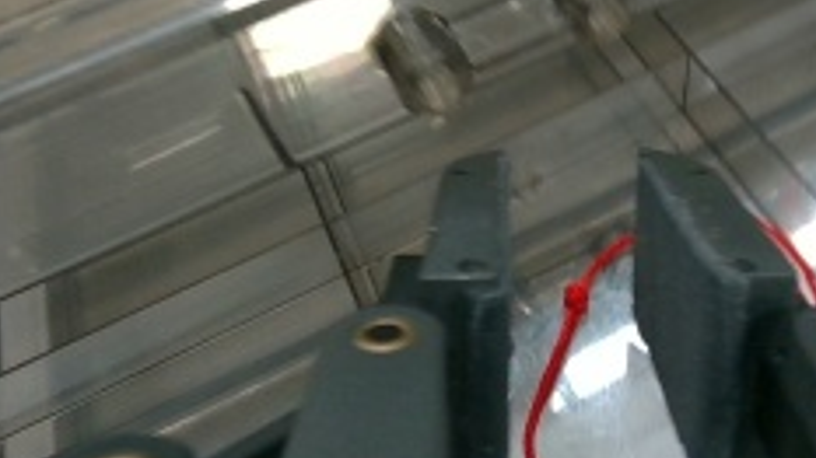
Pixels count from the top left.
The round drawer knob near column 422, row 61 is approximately 1cm in width.
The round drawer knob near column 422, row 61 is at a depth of 10cm.
